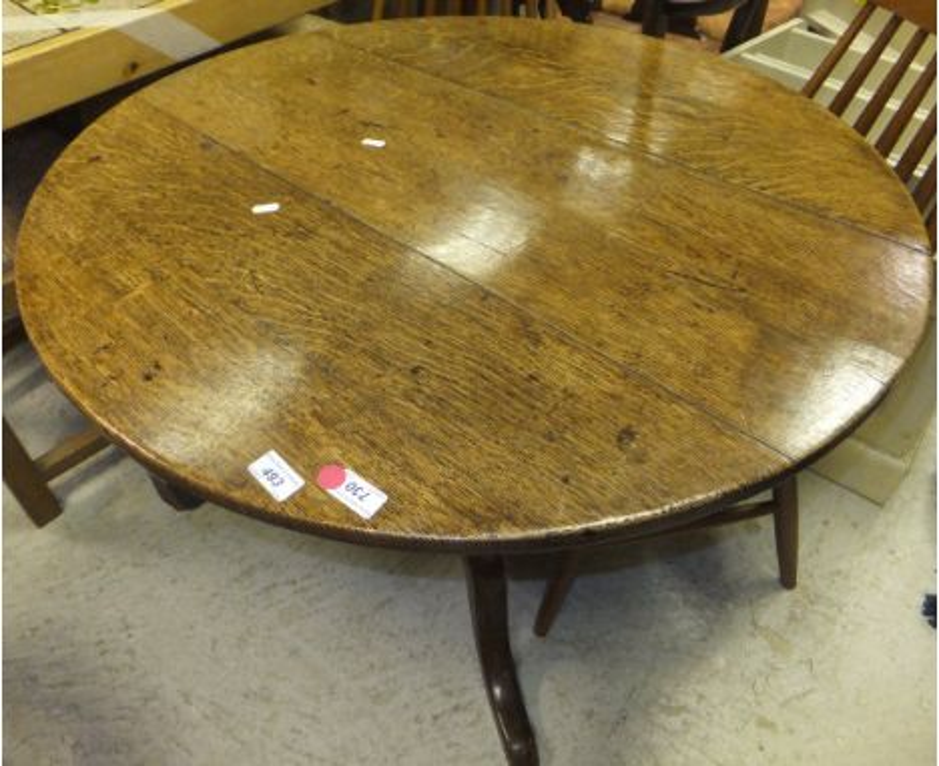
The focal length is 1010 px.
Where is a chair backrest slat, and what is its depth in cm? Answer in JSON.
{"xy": [889, 83], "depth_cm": 117.9}
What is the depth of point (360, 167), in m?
1.066
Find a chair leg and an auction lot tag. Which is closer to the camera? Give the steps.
Chair leg: pixel (787, 530), depth ≈ 125.8 cm
Auction lot tag: pixel (352, 490), depth ≈ 75.5 cm
Compare the depths: 75.5 < 125.8
Answer: auction lot tag
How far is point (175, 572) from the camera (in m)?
1.369
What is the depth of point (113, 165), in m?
1.051
